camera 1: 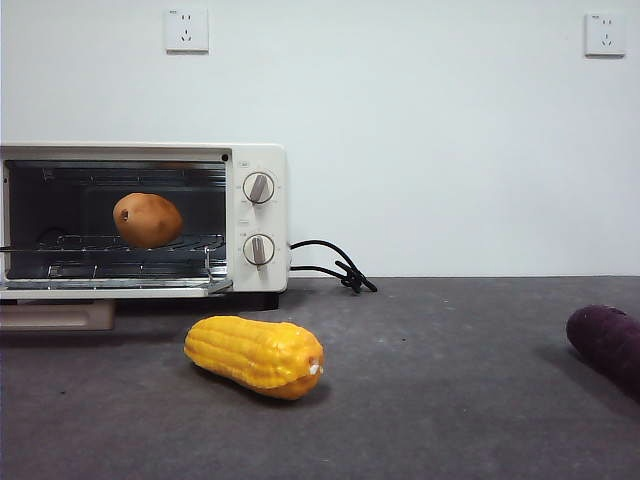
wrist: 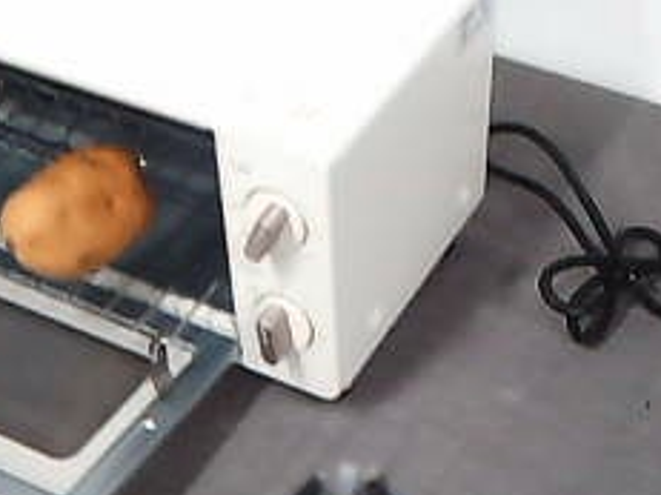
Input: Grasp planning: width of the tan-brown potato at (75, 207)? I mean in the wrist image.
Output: In reality, the tan-brown potato at (75, 207) is 0.084m wide.
